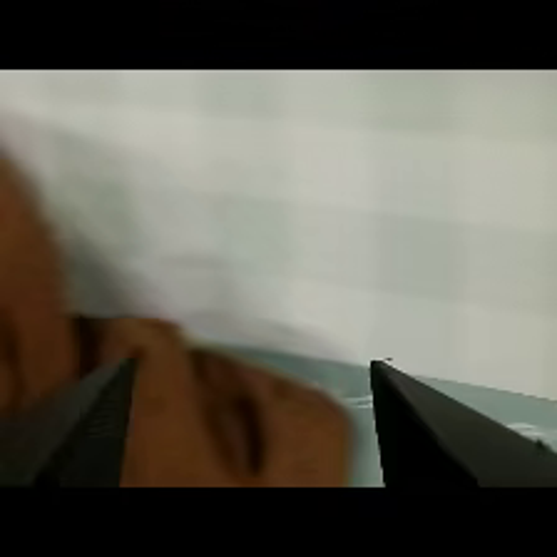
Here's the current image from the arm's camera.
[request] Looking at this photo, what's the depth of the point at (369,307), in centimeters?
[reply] Roughly 28.8 cm.
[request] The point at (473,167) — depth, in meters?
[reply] I'd estimate 0.272 m.
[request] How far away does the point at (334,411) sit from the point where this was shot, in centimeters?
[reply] Approximately 28.4 cm.
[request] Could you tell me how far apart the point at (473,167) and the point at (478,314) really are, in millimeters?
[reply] 69 mm
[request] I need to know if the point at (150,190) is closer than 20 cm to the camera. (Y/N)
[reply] N
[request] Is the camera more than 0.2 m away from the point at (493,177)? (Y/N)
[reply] Y
